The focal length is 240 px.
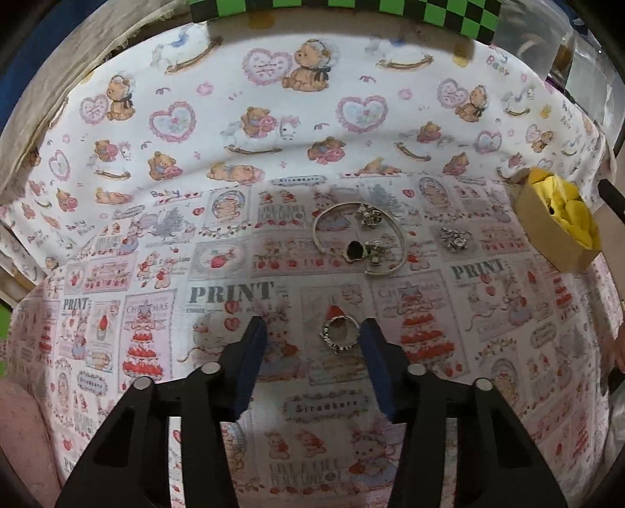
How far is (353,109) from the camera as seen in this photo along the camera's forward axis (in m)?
0.139

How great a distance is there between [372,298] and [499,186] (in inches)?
8.41

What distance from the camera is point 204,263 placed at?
150mm

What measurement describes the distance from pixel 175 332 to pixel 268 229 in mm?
92

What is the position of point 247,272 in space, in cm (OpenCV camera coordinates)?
(-4.0, 0.7, 14.6)

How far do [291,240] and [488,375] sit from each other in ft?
0.526

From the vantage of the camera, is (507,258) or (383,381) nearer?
(383,381)

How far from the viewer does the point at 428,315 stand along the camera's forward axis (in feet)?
0.435

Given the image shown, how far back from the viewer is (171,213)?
0.180m

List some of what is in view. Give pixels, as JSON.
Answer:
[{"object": "ring", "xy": [338, 335]}, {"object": "bracelet", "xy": [358, 238]}]

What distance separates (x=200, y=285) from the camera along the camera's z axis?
14.1 centimetres

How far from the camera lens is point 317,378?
0.114 meters

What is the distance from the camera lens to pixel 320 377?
11.5 centimetres

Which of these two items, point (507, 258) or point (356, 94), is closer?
point (356, 94)

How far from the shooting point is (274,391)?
110mm

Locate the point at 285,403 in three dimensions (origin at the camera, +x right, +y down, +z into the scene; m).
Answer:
(-0.013, 0.073, 0.107)

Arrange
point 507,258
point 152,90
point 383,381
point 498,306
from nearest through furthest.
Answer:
point 383,381, point 152,90, point 498,306, point 507,258
